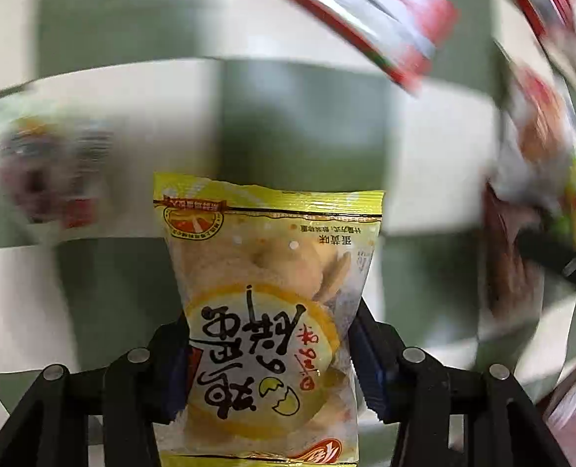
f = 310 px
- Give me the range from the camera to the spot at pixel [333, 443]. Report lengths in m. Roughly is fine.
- 0.08 metres
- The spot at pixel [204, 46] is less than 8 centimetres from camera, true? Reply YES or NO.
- NO
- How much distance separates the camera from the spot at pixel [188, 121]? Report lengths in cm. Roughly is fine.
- 10 centimetres
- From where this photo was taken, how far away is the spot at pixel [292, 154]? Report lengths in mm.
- 114 millimetres
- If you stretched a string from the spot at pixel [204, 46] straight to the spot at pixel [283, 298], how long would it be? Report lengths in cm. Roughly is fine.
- 10 centimetres
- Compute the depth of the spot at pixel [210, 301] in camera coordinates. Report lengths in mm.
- 85 millimetres
